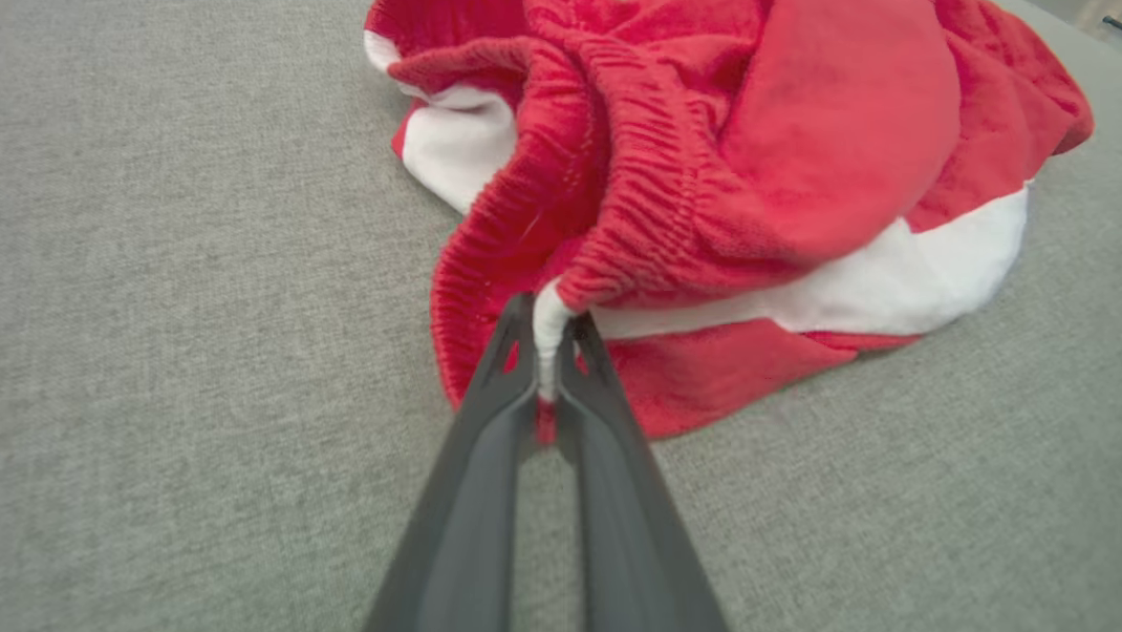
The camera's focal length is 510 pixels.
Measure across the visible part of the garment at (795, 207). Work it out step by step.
Actual size ≈ 20.0 cm
Edges: (401, 155), (1020, 237)
Size in the image = √((1020 - 401)² + (237 - 155)²) = 624 px
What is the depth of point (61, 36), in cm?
18.9
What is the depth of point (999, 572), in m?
0.12
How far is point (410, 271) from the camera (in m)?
0.14
